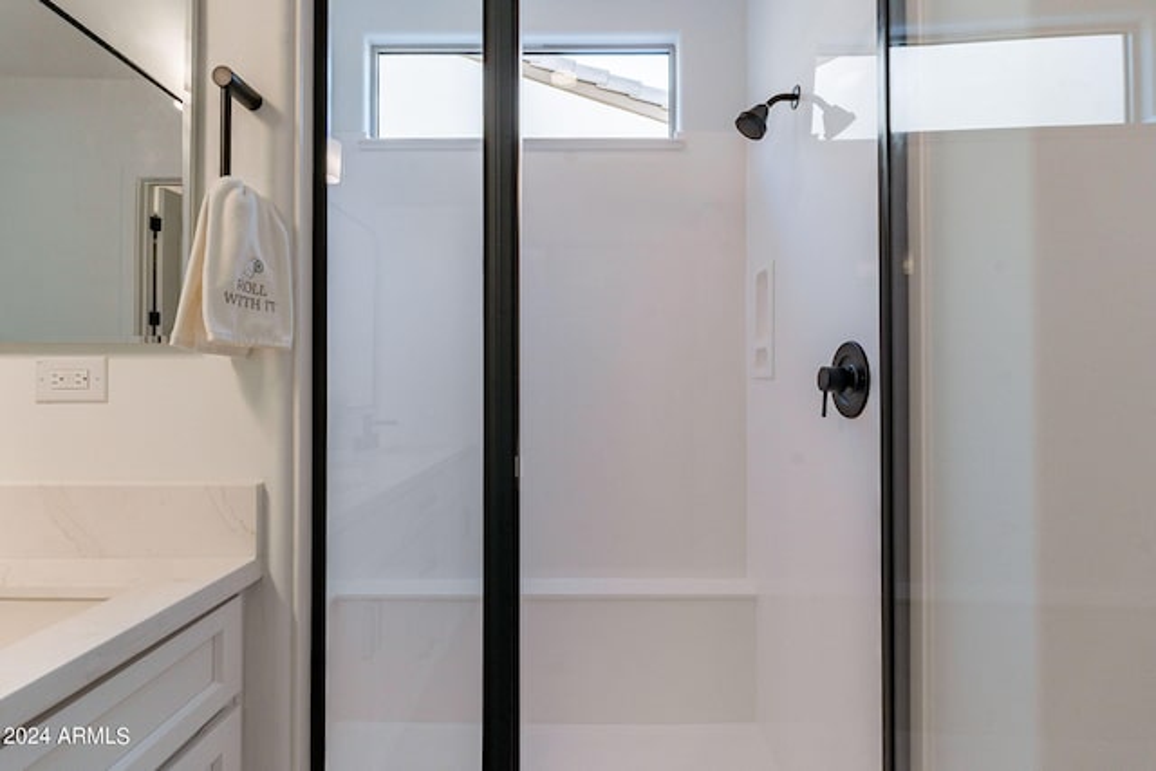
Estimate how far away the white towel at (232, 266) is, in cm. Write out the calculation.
Edge pixels: (232, 176), (232, 355)
True span ≈ 32.4 cm
Span in pixels = 355 − 176 = 179 px
Focal length ≈ 590 px
Distance from the camera = focal length × true span / span in pixels = 590 × 32.4 / 179 = 106.8 cm
